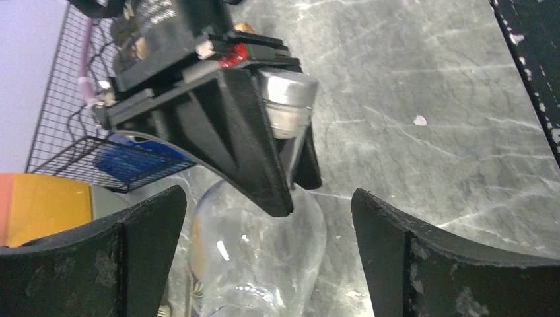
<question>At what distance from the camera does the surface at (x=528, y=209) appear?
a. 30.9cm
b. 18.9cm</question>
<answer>b. 18.9cm</answer>
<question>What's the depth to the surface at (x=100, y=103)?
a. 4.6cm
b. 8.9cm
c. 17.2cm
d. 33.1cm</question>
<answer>c. 17.2cm</answer>
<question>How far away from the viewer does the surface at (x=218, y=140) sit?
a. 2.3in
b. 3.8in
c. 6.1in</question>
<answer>c. 6.1in</answer>
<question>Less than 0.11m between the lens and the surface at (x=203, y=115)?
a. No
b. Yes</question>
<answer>a. No</answer>
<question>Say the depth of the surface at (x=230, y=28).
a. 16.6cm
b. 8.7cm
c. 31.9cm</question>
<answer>a. 16.6cm</answer>
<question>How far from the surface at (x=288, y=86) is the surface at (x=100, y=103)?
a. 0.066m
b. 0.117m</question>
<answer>b. 0.117m</answer>
